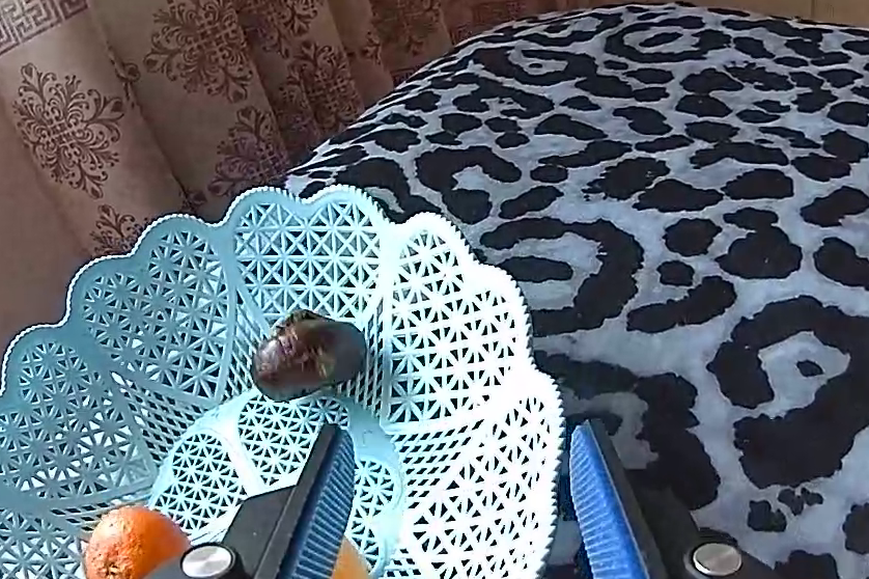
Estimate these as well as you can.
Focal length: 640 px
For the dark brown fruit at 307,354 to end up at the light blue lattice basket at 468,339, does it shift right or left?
Right
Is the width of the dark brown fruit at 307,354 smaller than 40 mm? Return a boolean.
True
